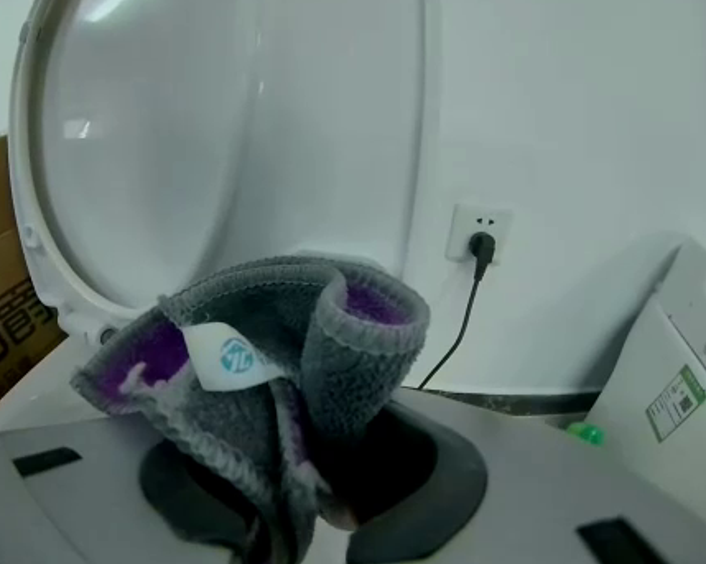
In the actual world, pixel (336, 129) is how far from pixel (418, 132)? 9.7 cm.
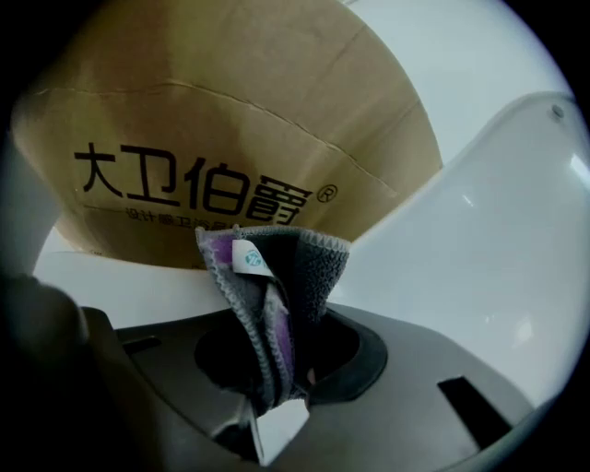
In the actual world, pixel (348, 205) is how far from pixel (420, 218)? 18.2 cm.
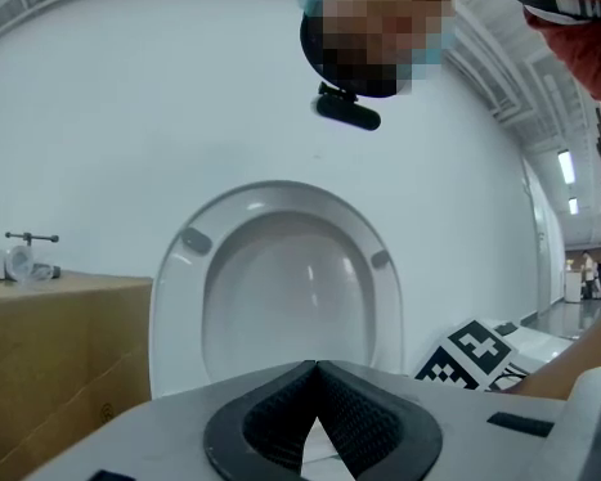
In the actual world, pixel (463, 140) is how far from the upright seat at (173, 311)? 161.1 cm.
